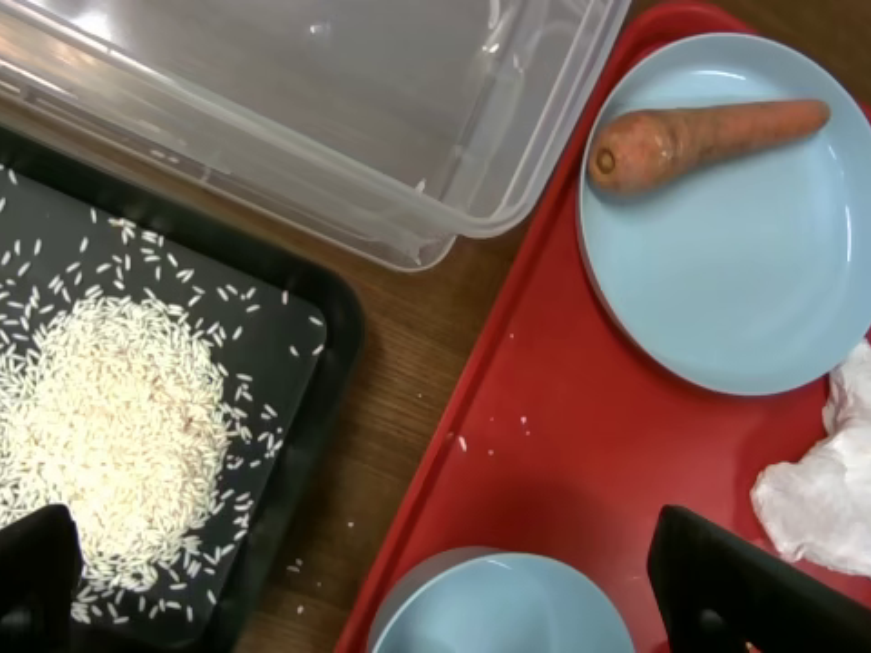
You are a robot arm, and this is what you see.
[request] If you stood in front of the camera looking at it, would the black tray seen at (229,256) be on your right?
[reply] Yes
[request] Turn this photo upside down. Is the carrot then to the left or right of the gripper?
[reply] Left
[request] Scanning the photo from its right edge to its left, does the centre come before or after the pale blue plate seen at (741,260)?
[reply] After
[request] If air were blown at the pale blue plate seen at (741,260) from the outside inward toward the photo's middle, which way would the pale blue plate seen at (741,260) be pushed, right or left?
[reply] Left
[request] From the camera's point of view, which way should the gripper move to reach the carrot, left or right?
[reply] Right
